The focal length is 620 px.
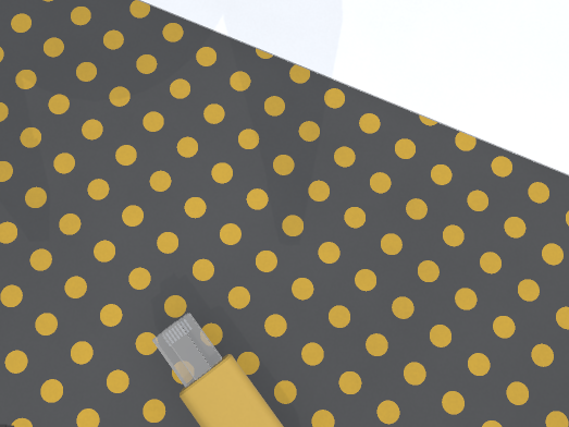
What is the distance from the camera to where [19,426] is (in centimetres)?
16.1

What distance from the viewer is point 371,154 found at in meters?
0.181

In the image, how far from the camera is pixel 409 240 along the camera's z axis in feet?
0.583

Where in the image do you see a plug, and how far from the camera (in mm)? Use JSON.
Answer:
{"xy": [225, 400], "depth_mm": 154}

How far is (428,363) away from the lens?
173 millimetres

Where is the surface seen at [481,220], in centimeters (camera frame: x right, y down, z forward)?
(5.6, 0.2, 18.0)

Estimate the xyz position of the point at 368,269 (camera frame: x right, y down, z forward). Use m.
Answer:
(0.023, 0.016, 0.175)

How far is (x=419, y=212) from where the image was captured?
17.9 cm

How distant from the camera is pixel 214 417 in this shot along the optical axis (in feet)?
0.502

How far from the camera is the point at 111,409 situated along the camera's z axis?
6.43 inches

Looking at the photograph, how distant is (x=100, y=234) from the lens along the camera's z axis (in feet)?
0.559
